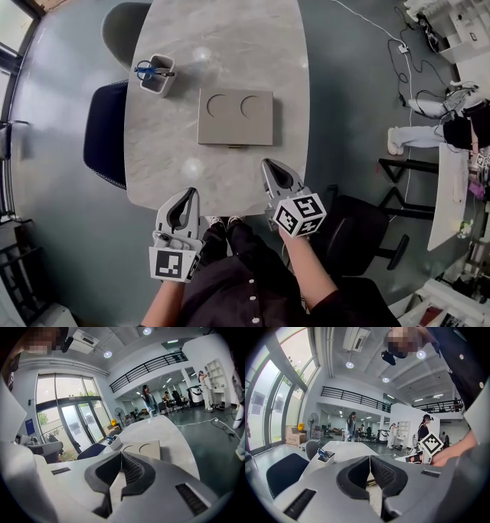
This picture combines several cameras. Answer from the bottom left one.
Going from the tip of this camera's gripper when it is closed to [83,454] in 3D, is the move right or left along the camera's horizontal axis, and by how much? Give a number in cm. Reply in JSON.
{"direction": "left", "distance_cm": 40.2}

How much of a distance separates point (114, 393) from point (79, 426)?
348.8cm

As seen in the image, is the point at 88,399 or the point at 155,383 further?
the point at 155,383

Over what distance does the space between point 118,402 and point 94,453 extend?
15.826ft

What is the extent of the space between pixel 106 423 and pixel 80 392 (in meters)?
2.41

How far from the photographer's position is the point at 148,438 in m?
0.44

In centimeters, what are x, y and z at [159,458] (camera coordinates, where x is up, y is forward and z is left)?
(-13.5, 18.4, -14.1)

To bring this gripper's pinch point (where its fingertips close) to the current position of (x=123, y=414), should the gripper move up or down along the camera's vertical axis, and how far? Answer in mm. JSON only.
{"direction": "up", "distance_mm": 610}

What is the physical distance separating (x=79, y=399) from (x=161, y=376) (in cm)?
493.8

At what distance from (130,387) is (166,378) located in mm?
3121

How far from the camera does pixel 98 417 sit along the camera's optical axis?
3.22 metres

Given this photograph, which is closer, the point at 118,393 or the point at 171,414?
the point at 171,414

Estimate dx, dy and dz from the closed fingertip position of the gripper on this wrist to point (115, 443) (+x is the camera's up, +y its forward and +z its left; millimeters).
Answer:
(-128, 397, 62)

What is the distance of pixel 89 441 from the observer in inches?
96.37

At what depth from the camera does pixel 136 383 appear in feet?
11.00

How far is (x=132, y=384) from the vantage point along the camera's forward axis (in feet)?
11.38

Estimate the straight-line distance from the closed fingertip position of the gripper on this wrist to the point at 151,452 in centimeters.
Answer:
20.4

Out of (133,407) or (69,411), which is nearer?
(69,411)

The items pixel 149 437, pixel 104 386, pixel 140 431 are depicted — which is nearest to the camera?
pixel 149 437

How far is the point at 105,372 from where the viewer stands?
3.65 metres

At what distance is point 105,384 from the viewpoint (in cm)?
400.7

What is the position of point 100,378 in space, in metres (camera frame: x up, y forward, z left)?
(3.472, 3.609, 1.760)

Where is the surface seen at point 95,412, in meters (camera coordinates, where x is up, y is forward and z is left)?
(0.652, 3.032, 1.564)

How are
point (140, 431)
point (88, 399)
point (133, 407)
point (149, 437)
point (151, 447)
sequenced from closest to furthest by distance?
1. point (151, 447)
2. point (149, 437)
3. point (140, 431)
4. point (88, 399)
5. point (133, 407)

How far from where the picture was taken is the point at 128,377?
3.50m

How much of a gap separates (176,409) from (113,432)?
368.6 centimetres

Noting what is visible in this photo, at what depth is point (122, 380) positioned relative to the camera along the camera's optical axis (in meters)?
3.81
